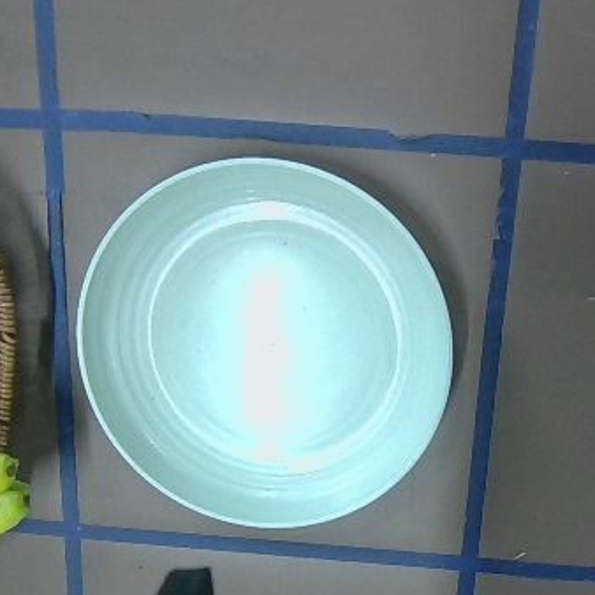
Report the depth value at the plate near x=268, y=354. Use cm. 44.6 centimeters
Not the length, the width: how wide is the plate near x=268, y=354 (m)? 0.195 meters
